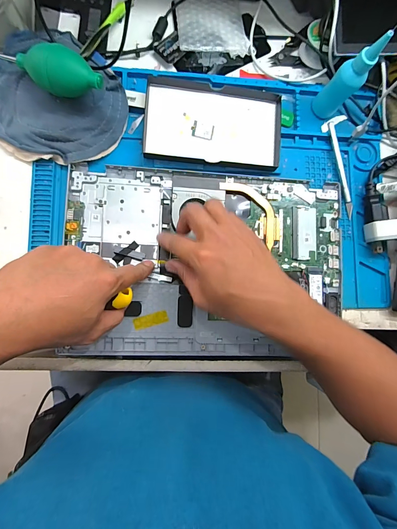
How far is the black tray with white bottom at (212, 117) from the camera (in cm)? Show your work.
Edges: (145, 114), (280, 132)
Actual size ≈ 18.3 cm
Apparent size = √((280 - 145)² + (132 - 114)²) = 136 px
Focal length ≈ 280 px
Distance = focal length × actual size / apparent size = 280 × 18.3 / 136 = 37.7 cm
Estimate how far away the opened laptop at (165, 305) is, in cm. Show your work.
Edges: (65, 243), (340, 243)
Actual size ≈ 35.6 cm
Apparent size = 340 - 65 = 275 px
Distance = focal length × actual size / apparent size = 280 × 35.6 / 275 = 36.2 cm
